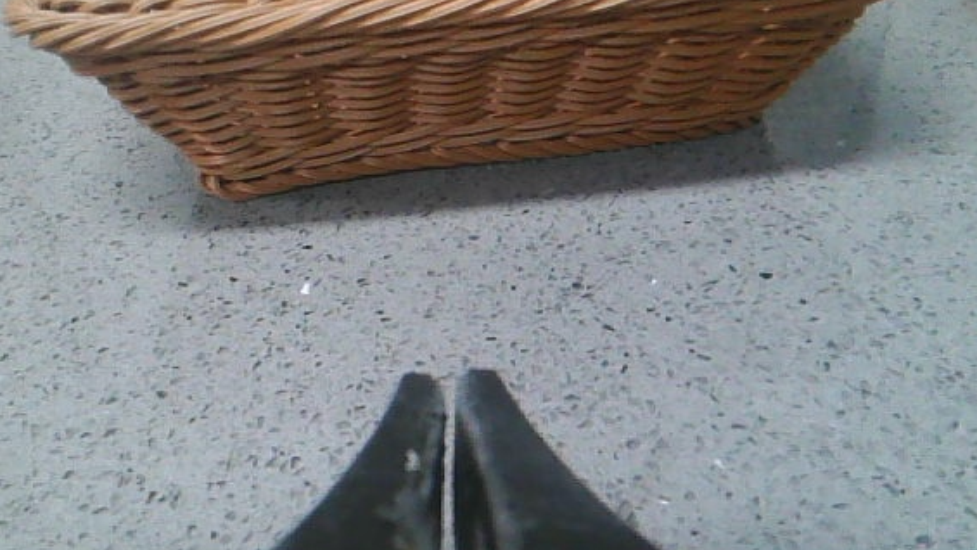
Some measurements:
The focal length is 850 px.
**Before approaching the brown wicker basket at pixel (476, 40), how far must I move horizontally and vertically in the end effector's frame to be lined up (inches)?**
right by 0.4 inches and up by 1.7 inches

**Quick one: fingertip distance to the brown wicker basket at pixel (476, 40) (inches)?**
4.8 inches

